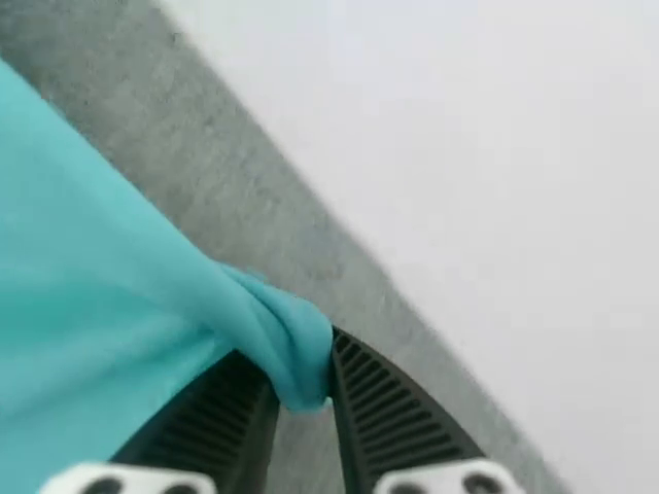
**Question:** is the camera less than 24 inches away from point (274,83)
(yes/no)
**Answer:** yes

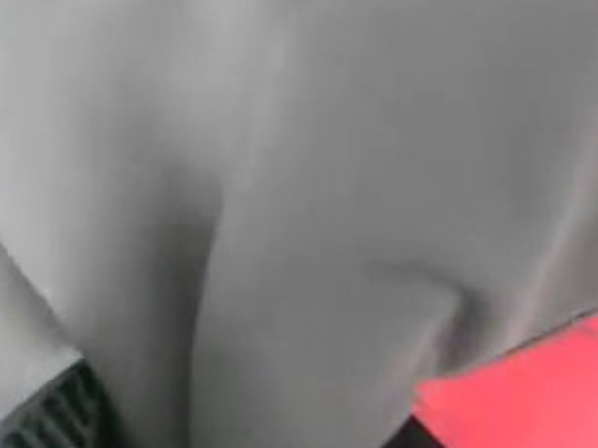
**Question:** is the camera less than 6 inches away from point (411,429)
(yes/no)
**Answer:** yes

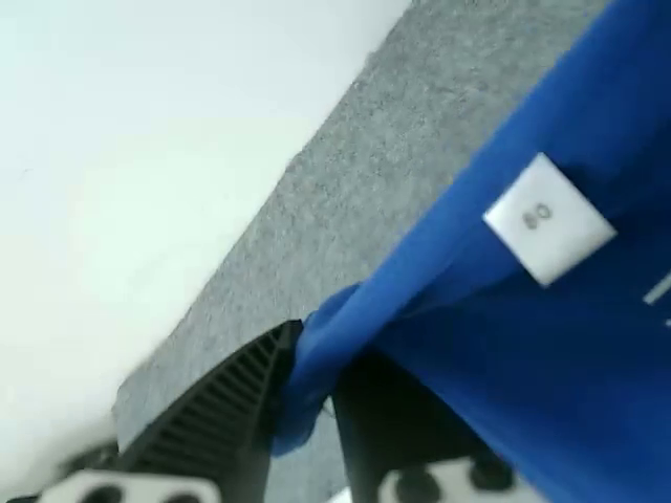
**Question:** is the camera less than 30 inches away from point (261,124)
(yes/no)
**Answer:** yes

